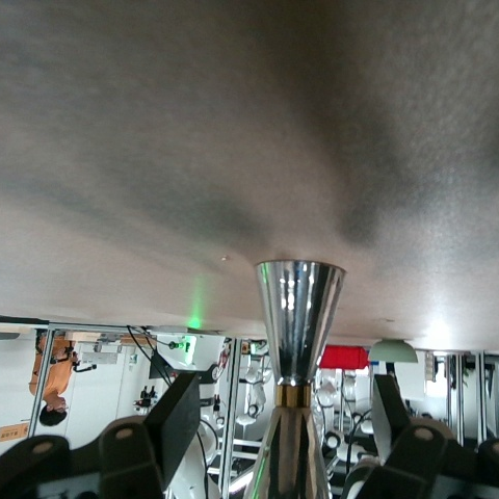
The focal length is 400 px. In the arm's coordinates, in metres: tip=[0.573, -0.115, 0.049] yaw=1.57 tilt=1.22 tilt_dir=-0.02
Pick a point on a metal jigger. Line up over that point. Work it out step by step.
Metal jigger: at (299, 312)
Spot straight below the gripper: (284, 406)
Error right in the picture ≈ 0.005 m
Error up in the picture ≈ 0.016 m
Picture right, in the arm's axes = (cos(yaw), sin(yaw)) = (cos(1.57), sin(1.57)) = (0.001, 1.000)
Picture up, in the arm's axes = (-sin(yaw), cos(yaw)) = (-1.000, 0.001)
Move = error right * picture right + error up * picture up = 0.005 * (0.001, 1.000) + 0.016 * (-1.000, 0.001) = (-0.016, 0.005) m
New position = tip + move = (0.573, -0.115) + (-0.016, 0.005) = (0.557, -0.110) m
Distance to move = sqrt((-0.016)^2 + 0.005^2) = 0.017 m
Already lined up (within 0.02 m)? 0.017 < 0.02, so yes
